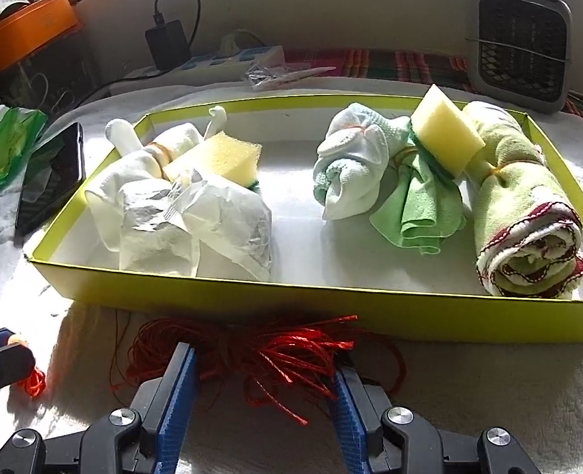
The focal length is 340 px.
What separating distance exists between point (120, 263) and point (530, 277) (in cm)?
18.8

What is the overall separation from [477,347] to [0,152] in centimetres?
50.2

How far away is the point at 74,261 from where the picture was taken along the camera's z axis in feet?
0.542

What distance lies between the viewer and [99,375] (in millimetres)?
130

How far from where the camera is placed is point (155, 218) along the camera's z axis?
15.5cm

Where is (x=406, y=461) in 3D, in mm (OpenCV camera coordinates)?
(27, 48, 61)

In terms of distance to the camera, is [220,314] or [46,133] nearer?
[220,314]

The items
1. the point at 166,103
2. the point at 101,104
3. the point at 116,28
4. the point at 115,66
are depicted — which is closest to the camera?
the point at 166,103

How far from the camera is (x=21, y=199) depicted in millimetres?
243

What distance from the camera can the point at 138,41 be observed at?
489mm

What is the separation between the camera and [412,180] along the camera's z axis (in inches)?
6.40

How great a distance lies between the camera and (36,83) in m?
0.420

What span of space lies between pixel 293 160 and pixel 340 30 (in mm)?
333

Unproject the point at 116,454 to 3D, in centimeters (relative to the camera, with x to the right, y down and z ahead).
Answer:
(-3.8, 4.8, 5.7)

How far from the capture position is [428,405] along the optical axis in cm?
10.7

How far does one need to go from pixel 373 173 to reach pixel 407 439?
0.111m

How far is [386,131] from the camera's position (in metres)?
0.165

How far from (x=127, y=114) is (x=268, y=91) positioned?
173mm

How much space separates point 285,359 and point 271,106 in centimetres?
17.0

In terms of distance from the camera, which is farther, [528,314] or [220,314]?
[220,314]

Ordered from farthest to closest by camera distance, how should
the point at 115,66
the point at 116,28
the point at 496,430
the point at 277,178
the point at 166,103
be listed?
the point at 115,66 → the point at 116,28 → the point at 166,103 → the point at 277,178 → the point at 496,430

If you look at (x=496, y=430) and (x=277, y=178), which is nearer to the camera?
(x=496, y=430)

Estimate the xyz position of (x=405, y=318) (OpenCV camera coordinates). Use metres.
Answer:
(0.039, 0.027, 0.110)
